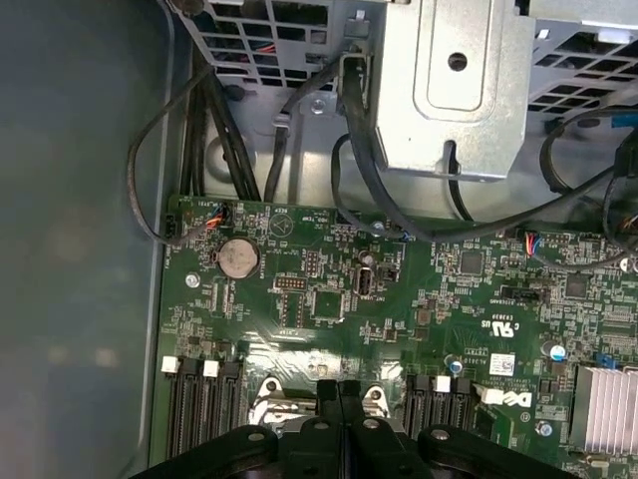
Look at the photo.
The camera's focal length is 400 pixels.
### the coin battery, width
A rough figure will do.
Roughly 2 cm.

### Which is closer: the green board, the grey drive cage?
The grey drive cage is in front.

